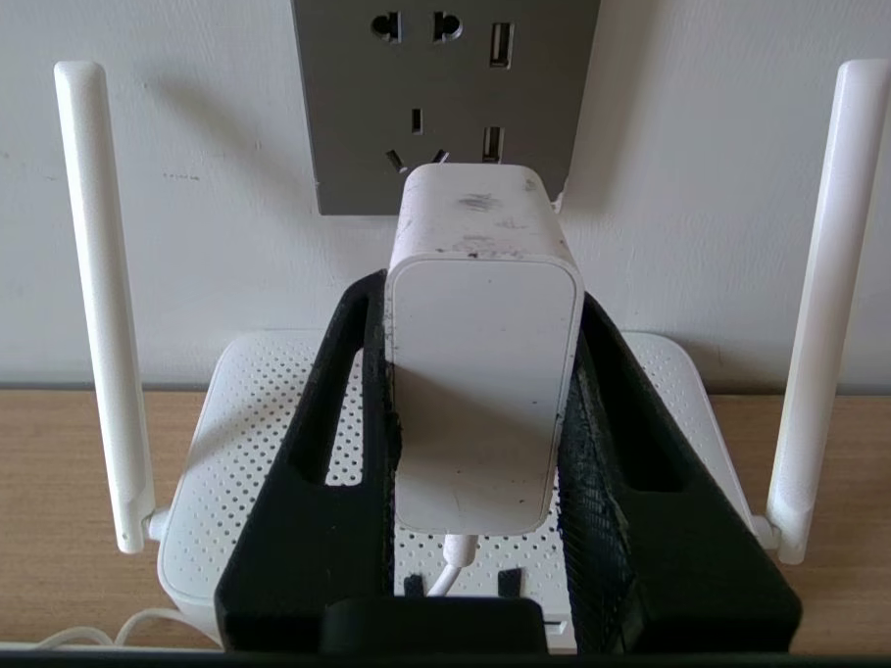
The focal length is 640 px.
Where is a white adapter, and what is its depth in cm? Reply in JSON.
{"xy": [483, 282], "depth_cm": 9.5}
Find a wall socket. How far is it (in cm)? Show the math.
Pixel: (444, 44)
Endpoints: (304, 88), (582, 88)
Apparent size = 582 − 304 = 278 px
Real size ≈ 8.0 cm
Distance = focal length × real size / apparent size = 640 × 8.0 / 278 = 18.4 cm
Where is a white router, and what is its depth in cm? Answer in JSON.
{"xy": [266, 360], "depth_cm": 25.9}
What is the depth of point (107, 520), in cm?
25.0
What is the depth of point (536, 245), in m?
0.097
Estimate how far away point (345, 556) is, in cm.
7.2
